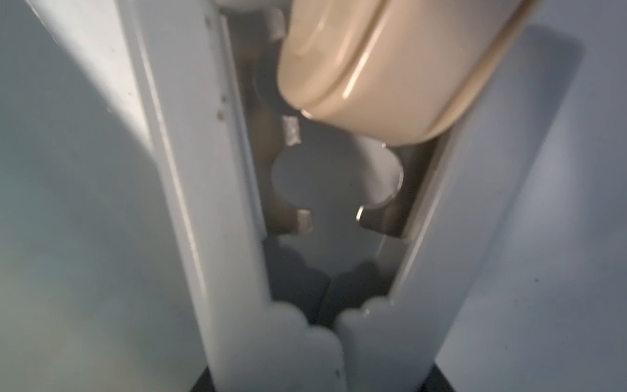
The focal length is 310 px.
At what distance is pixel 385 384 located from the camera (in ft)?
0.269

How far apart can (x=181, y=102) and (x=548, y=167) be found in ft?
0.320

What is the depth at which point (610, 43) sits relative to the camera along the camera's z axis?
7.7 cm

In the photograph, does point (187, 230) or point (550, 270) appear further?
point (550, 270)

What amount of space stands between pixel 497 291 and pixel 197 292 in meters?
0.098

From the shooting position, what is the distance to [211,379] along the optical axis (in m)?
0.080

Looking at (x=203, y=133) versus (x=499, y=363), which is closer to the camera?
(x=203, y=133)

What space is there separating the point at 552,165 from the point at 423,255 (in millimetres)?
48

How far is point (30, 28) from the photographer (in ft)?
0.221

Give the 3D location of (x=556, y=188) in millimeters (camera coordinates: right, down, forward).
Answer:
(70, -2, 93)

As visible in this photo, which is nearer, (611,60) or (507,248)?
(611,60)

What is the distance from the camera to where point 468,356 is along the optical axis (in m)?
0.116

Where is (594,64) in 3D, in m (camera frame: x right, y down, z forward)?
(0.069, -0.030, 0.079)

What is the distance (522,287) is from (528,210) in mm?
29

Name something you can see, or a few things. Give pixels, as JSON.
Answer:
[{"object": "grey pliers", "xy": [192, 197]}, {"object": "beige pliers", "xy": [364, 47]}]

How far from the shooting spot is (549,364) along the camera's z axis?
110 millimetres

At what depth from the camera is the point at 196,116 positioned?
0.207 feet

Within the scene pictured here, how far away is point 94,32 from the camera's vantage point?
2.72 inches
